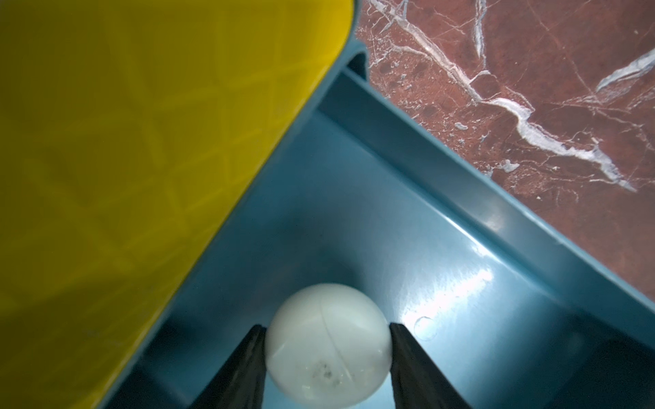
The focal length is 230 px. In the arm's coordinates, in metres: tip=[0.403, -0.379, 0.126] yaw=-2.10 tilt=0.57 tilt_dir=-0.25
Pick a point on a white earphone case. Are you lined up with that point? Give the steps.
White earphone case: pixel (328, 351)
Spot straight below the gripper: (327, 332)
Gap right in the picture ≈ 0.001 m
Gap up in the picture ≈ 0.000 m
Picture right, in the arm's axes = (cos(yaw), sin(yaw)) = (cos(-2.10), sin(-2.10)) = (-0.505, -0.863)
Picture up, in the arm's axes = (-sin(yaw), cos(yaw)) = (0.863, -0.505)
Move = gap right × picture right + gap up × picture up = 0.001 × (-0.505, -0.863) + 0.000 × (0.863, -0.505) = (-0.001, -0.001) m
Target = tip + move = (0.403, -0.379) + (-0.001, -0.001) = (0.402, -0.380) m
Length of the move = √((-0.001)² + (-0.001)²) = 0.001 m
Lined up (within 0.02 m)? 0.001 < 0.02, so yes
